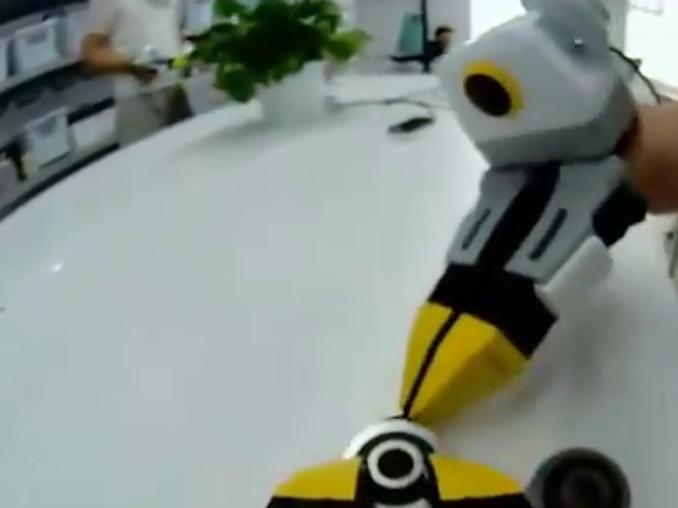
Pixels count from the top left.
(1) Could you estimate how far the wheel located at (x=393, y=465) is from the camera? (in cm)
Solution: Its depth is about 11.8 centimeters.
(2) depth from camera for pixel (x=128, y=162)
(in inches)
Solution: Maybe 29.5 inches.
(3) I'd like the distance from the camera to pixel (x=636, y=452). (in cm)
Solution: Around 10.6 centimeters.
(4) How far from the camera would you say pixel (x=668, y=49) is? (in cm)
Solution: Estimated at 260.1 centimeters.
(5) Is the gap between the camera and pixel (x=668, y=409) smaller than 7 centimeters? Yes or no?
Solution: no
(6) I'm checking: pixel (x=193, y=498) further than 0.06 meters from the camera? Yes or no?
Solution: yes
